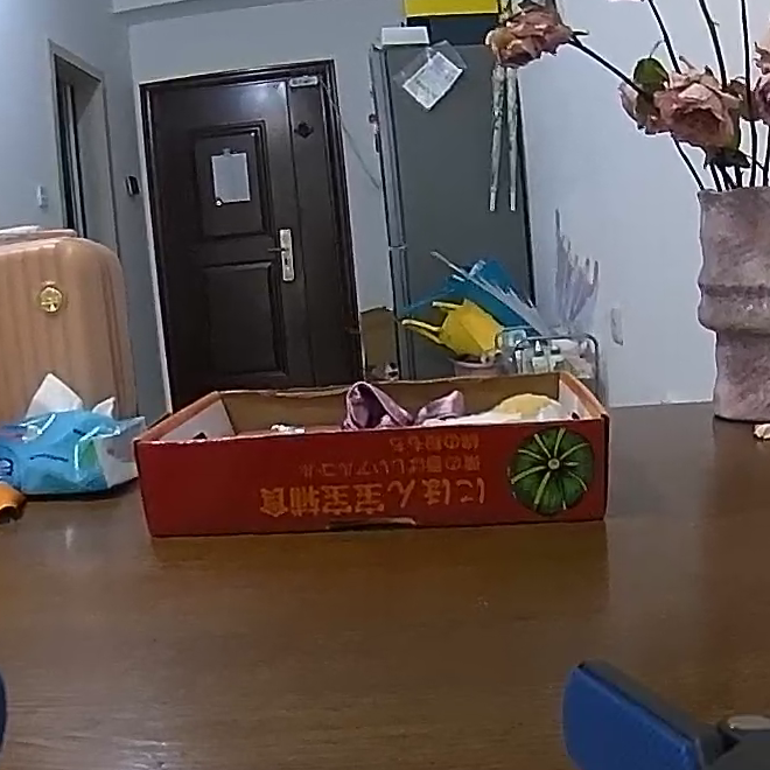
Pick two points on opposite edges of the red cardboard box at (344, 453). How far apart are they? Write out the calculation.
True span: about 31.9 cm
Edge pixels: (138, 462), (610, 443)
Span in pixels = sqrt((610 - 138)^2 + (462 - 443)^2) = 472 px
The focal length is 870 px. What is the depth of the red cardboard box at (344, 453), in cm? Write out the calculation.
Distance = focal length * true span / span in pixels = 870 * 31.9 / 472 = 58.8 cm
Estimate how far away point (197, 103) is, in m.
4.821
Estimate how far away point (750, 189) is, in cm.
72.6
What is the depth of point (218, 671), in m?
0.398
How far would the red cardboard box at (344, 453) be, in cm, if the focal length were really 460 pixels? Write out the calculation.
Distance = focal length * true span / span in pixels = 460 * 31.9 / 472 = 31.1 cm
